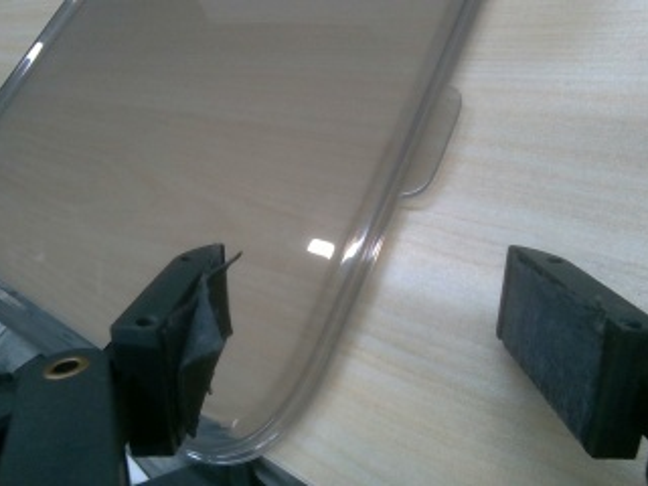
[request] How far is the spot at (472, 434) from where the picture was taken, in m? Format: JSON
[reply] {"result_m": 0.113}
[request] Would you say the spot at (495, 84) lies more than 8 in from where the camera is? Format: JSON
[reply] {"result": false}
